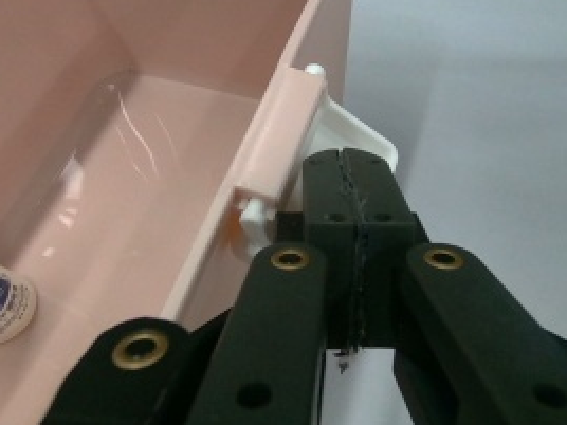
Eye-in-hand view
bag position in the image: bag not found
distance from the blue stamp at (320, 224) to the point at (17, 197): not visible
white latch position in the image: (369, 140)
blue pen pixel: no blue pen in view
